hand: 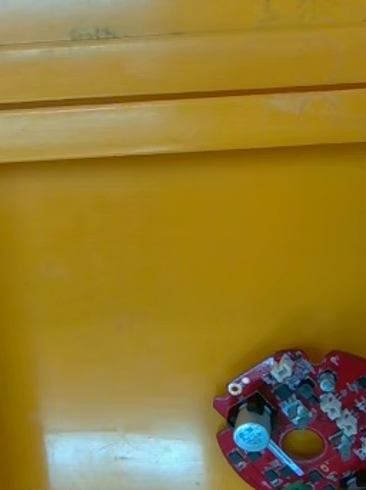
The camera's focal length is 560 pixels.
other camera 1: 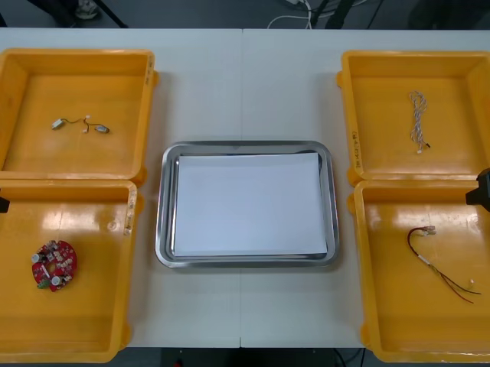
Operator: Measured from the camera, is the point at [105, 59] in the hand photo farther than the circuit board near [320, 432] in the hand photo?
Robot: no
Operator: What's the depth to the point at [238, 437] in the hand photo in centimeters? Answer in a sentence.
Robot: The z-distance from the camera to the point at [238, 437] in the hand photo is 23.8 cm.
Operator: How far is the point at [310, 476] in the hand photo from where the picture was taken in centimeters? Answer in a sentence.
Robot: From where the picture was taken, the point at [310, 476] in the hand photo is about 26.1 cm away.
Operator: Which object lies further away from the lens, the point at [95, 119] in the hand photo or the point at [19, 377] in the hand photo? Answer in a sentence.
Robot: In terms of distance to the camera, between the point at [95, 119] in the hand photo and the point at [19, 377] in the hand photo the larger belongs to the point at [19, 377] in the hand photo.
